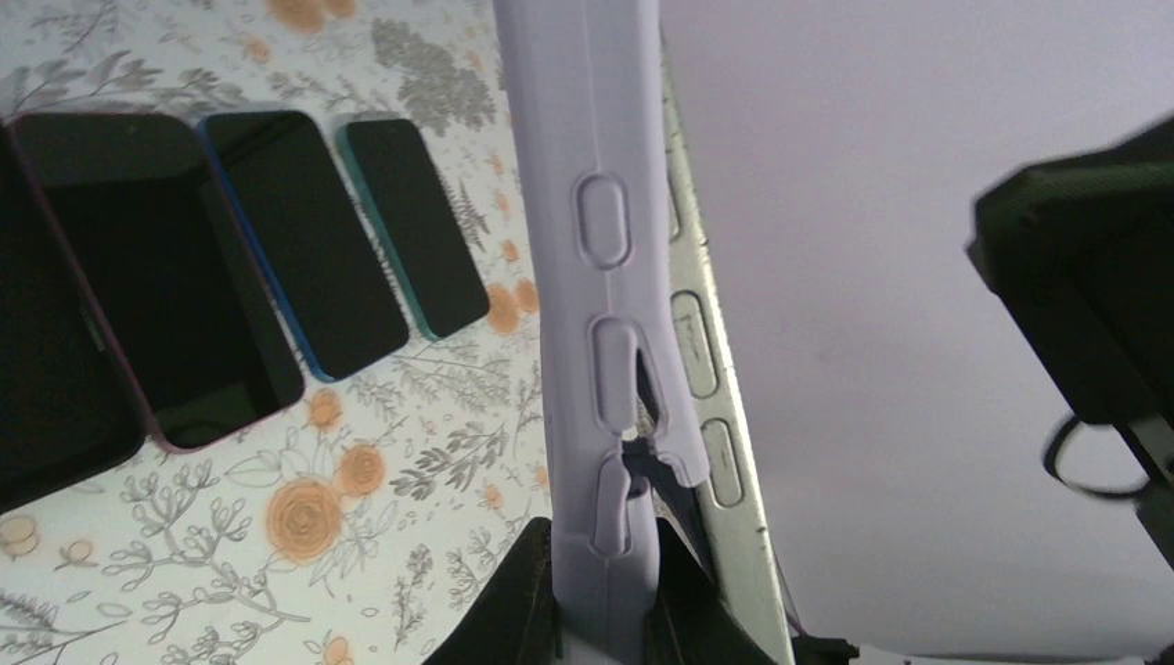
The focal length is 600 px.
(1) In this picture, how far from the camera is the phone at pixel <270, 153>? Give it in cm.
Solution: It's 31.5 centimeters away.
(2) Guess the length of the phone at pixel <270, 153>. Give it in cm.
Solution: Maybe 14.6 centimeters.
